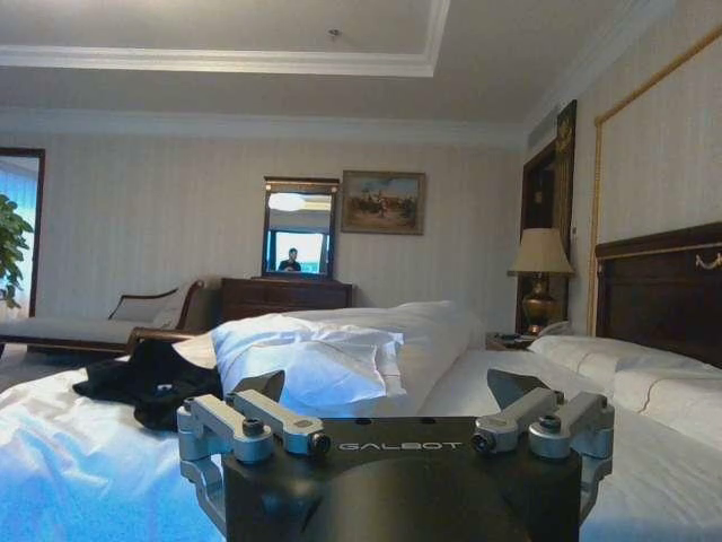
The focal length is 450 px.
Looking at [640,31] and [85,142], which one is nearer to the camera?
[640,31]

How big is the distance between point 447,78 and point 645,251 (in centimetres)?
203.1

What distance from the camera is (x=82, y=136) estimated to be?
4.44 meters

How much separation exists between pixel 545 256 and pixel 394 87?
1.83 m

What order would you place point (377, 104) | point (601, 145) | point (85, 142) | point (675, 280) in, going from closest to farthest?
1. point (675, 280)
2. point (601, 145)
3. point (377, 104)
4. point (85, 142)

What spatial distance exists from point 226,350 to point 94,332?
3.39m

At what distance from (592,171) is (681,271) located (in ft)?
3.81

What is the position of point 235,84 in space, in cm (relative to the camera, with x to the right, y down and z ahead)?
(-103.9, -157.5, 362.8)

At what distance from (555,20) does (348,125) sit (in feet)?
7.02

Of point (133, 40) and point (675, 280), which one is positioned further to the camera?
point (133, 40)

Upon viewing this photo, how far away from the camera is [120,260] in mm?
4402

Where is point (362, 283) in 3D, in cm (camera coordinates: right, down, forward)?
(0.6, 7.4, 428.3)

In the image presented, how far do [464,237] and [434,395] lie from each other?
3.10m

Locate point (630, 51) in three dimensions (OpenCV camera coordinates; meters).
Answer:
(1.452, -1.217, 2.386)

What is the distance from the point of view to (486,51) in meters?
2.96

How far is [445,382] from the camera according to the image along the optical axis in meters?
1.52

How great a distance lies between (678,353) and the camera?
71.13 inches

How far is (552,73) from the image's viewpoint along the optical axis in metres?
3.21

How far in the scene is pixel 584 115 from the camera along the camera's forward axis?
292.8 cm

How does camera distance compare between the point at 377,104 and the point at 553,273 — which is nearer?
the point at 553,273

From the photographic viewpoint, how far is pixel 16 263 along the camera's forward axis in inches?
205.39

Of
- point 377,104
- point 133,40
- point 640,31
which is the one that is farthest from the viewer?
point 377,104

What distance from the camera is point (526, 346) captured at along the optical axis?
8.262 ft
